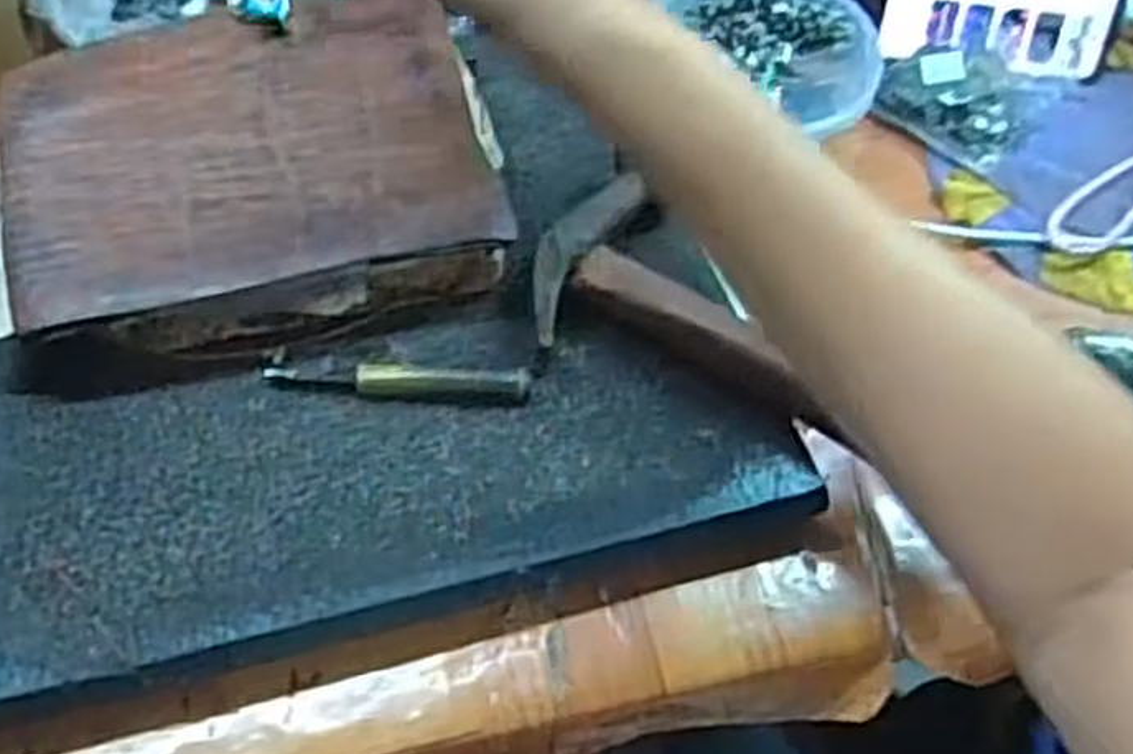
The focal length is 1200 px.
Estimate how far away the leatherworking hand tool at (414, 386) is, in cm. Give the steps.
Opposite edges: (263, 376), (533, 388)
True size parallel to the image plane ≈ 10.7 cm
Size in pixels = √((533 - 263)² + (388 - 376)²) = 270 px
Depth = focal length × true size / size in pixels = 1200 × 10.7 / 270 = 47.6 cm
